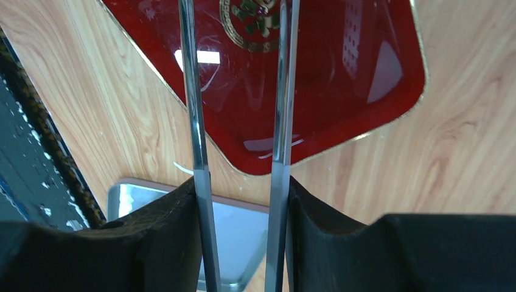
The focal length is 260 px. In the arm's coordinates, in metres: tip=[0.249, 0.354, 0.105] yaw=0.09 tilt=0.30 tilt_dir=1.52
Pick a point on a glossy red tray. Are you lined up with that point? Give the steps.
Glossy red tray: at (341, 91)
Where the gripper would land: (244, 110)
Offset right in the picture ≈ 0.078 m
Offset up in the picture ≈ 0.017 m
Picture right, in the arm's axes = (cos(yaw), sin(yaw)) = (cos(0.09), sin(0.09)) = (0.996, 0.090)
Picture up, in the arm's axes = (-sin(yaw), cos(yaw)) = (-0.090, 0.996)
Move = offset right × picture right + offset up × picture up = 0.078 × (0.996, 0.090) + 0.017 × (-0.090, 0.996) = (0.076, 0.024) m
Goal = tip + move = (0.249, 0.354) + (0.076, 0.024) = (0.325, 0.378) m
Distance to move = √(0.076² + 0.024²) = 0.080 m
Lined up (within 0.02 m)? 0.080 ≥ 0.02, so no
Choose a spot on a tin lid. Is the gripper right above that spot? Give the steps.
Tin lid: at (243, 237)
Where the gripper would land: (244, 110)
Offset right in the picture ≈ -0.008 m
Offset up in the picture ≈ -0.171 m
Picture right, in the arm's axes = (cos(yaw), sin(yaw)) = (cos(0.09), sin(0.09)) = (0.996, 0.090)
Picture up, in the arm's axes = (-sin(yaw), cos(yaw)) = (-0.090, 0.996)
Move = offset right × picture right + offset up × picture up = -0.008 × (0.996, 0.090) + (-0.171) × (-0.090, 0.996) = (0.007, -0.171) m
Goal = tip + move = (0.249, 0.354) + (0.007, -0.171) = (0.256, 0.183) m
Distance to move = √(0.007² + (-0.171)²) = 0.171 m
Lined up (within 0.02 m)? 0.171 ≥ 0.02, so no
